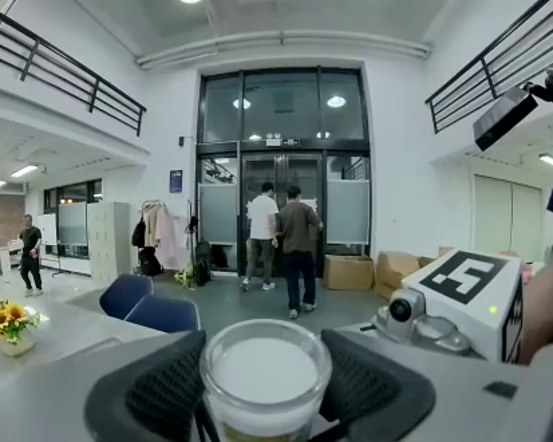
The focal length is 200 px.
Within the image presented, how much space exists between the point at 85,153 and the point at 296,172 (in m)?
4.081

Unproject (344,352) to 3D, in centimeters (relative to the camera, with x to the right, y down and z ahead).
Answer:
(2.9, 5.4, 7.2)

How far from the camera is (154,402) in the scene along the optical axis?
4.6cm

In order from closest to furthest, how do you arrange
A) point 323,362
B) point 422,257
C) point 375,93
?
point 323,362
point 422,257
point 375,93

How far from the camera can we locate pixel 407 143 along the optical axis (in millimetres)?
3539

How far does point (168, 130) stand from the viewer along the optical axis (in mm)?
3756

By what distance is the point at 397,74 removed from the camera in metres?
3.517

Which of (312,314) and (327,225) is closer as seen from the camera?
(312,314)

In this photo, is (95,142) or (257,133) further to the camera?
(257,133)

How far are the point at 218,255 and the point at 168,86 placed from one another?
395.6 centimetres

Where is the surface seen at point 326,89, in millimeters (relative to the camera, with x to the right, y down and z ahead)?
(1098, -2883, 3988)

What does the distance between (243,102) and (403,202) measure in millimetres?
3853

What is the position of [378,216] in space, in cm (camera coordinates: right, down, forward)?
(189.1, -10.4, 357.1)

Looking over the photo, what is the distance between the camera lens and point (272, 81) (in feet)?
13.228

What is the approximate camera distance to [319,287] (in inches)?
133.21

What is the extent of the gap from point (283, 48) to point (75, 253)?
6796 millimetres

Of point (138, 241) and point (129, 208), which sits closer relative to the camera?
point (138, 241)

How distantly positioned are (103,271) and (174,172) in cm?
256.7

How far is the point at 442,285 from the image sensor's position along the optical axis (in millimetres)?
126

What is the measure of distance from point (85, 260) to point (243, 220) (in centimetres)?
397.7

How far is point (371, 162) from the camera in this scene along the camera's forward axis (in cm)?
378.1

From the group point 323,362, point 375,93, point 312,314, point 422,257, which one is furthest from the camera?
point 375,93

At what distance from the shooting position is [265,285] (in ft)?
10.984
